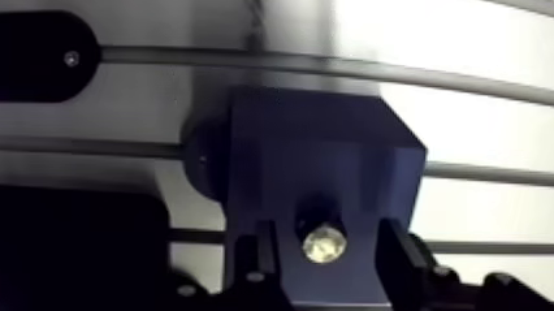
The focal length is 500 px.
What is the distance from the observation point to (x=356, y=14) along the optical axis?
23.1 centimetres

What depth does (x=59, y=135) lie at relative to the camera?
243mm

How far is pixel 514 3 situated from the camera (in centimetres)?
23.7

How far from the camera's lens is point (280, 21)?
0.229 meters

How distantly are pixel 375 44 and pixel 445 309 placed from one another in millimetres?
154

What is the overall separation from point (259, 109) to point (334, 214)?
0.172 feet

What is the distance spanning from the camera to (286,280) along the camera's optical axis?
0.651ft

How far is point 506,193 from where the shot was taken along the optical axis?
0.905 ft

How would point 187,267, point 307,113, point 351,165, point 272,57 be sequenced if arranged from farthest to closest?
point 187,267
point 272,57
point 307,113
point 351,165

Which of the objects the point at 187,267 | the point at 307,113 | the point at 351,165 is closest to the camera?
the point at 351,165

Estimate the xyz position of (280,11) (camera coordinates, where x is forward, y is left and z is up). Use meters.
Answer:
(0.227, -0.002, 0.068)

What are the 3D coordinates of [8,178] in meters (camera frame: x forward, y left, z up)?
(0.251, 0.150, -0.011)

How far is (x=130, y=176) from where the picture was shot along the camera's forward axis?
25.6 centimetres

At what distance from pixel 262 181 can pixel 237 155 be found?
13mm

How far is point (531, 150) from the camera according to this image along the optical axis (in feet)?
0.870

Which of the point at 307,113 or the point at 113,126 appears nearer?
the point at 307,113

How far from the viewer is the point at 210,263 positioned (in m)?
0.282

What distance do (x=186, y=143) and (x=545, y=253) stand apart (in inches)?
9.66

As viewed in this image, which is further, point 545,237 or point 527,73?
point 545,237

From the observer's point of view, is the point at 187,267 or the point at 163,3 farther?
the point at 187,267

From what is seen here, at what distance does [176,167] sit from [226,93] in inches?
1.90

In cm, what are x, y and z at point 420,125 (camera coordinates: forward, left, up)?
(25.5, -7.6, 1.6)

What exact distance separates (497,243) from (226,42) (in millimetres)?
207
